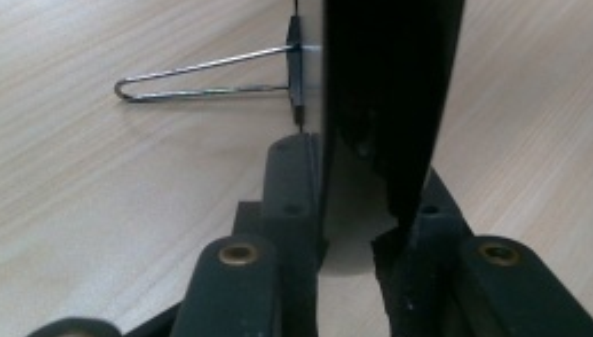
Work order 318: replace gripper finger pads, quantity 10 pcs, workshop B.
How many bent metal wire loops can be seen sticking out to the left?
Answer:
There is one bent metal wire loop.
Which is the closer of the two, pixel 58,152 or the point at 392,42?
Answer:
The point at 392,42.
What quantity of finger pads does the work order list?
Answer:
10 pcs
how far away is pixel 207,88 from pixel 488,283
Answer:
162mm.
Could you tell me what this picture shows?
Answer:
A dark gripper is closed around a thin upright object with a black side and a bent metal wire sticking out to the left, above a light wood-grain surface.
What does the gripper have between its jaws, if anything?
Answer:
It has a thin, flat, upright object with a black side between its jaws.
